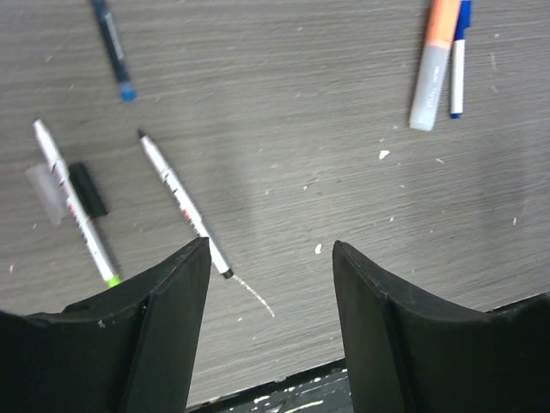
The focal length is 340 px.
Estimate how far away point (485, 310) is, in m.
0.37
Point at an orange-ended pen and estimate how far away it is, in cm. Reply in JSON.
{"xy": [424, 107], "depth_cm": 30.2}
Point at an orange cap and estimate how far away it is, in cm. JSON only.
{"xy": [445, 21], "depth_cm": 29.2}
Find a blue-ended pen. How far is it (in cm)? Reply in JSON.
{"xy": [104, 16], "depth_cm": 22.9}
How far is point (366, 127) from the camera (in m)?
0.30
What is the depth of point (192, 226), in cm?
27.0
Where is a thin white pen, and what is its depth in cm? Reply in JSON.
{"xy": [167, 174], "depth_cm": 25.7}
